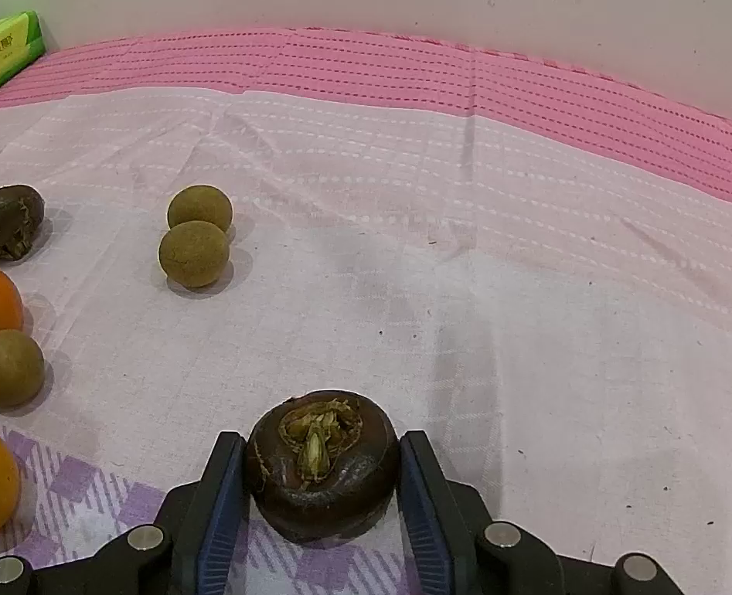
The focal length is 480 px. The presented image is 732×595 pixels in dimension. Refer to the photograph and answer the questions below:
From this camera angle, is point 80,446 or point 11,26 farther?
point 11,26

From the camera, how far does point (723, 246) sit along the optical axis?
207 mm

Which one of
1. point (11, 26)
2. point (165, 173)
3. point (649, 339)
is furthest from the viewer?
point (11, 26)

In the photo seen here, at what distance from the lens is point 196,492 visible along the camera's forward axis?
87mm

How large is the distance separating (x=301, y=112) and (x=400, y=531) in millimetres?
231

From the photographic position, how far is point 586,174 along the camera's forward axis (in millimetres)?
236

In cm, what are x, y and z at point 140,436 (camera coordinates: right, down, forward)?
(-6.6, 4.1, 12.4)

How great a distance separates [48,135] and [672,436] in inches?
14.56

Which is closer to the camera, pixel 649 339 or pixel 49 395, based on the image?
pixel 49 395

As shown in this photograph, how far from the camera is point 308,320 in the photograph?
157mm

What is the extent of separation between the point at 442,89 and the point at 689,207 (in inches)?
6.89

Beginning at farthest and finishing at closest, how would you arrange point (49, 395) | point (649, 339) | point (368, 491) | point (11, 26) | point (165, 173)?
point (11, 26) > point (165, 173) > point (649, 339) > point (49, 395) > point (368, 491)

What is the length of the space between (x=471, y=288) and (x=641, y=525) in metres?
0.101

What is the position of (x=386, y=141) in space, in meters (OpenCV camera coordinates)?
(0.012, -0.082, 0.241)

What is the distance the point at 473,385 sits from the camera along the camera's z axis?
14.3 cm

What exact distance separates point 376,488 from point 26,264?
176 millimetres

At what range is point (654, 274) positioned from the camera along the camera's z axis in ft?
0.606

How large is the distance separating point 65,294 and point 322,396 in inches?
4.62

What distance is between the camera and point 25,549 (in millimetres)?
94

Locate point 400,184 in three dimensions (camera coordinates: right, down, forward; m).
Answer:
(0.016, -0.052, 0.213)

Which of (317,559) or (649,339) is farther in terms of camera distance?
(649,339)

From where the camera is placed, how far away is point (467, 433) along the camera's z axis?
13.1 centimetres

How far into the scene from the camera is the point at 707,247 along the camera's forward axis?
8.05 inches
